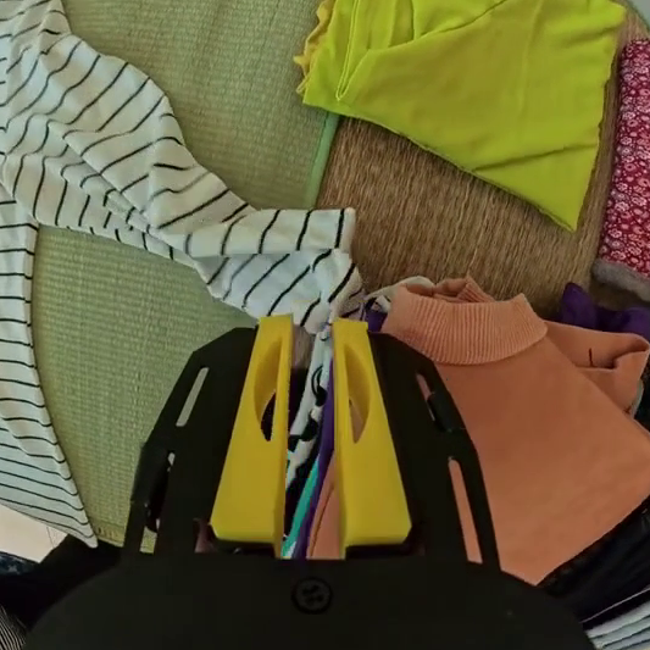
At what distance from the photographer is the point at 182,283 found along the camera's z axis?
27.9cm

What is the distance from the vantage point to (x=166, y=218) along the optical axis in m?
0.241

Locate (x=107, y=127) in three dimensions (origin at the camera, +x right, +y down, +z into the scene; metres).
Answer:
(-0.180, -0.167, 0.223)

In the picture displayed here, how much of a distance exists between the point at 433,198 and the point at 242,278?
183 millimetres

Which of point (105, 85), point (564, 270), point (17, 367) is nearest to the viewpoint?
point (105, 85)

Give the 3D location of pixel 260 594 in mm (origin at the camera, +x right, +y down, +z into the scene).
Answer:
(-10, 42, 43)

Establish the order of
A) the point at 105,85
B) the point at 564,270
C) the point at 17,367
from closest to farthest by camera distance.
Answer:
the point at 105,85
the point at 17,367
the point at 564,270

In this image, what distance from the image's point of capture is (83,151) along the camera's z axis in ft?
0.702

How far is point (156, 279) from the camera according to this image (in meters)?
0.274

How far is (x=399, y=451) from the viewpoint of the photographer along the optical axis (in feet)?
0.241

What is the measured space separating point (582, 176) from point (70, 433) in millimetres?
587

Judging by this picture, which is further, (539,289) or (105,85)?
(539,289)

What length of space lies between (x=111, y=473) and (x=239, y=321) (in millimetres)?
235

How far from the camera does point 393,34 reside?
199mm

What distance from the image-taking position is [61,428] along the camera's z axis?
0.290 meters

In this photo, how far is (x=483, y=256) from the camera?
0.310 meters

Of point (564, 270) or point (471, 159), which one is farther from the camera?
point (564, 270)

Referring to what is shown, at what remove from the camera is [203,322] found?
292 millimetres

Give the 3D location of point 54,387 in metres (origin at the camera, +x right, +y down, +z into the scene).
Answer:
(-0.275, 0.063, 0.278)

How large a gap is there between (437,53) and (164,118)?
8.65 inches

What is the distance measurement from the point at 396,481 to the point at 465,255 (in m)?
0.286

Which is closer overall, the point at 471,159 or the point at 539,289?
the point at 471,159

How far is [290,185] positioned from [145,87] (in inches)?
6.02
